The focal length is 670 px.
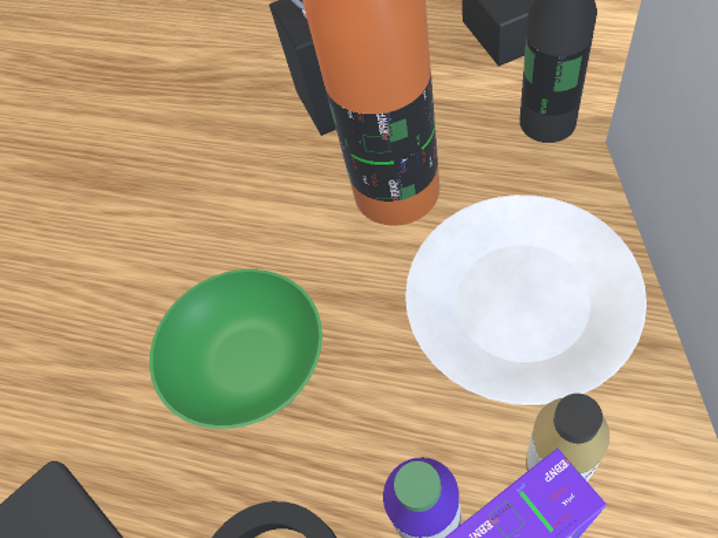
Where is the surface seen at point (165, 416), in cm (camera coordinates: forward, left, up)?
(60.0, 16.8, -12.9)

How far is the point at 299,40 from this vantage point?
2.110 ft

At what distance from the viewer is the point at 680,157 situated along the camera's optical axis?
1.659ft

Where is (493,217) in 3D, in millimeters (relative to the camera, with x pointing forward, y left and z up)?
(635, -129, 49)

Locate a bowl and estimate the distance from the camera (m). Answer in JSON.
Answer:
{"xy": [235, 349], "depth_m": 0.619}

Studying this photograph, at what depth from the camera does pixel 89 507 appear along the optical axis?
1.825 ft

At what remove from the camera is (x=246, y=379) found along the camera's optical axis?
0.602m

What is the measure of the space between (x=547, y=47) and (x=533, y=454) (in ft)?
1.162

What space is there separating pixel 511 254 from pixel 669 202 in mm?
148

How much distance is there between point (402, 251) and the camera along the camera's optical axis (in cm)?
65.0

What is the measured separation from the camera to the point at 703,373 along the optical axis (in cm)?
52.2

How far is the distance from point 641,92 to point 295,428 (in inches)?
16.28

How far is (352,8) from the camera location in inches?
18.20

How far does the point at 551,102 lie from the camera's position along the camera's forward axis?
642mm

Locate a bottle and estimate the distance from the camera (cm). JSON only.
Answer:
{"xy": [422, 501], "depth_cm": 42.2}
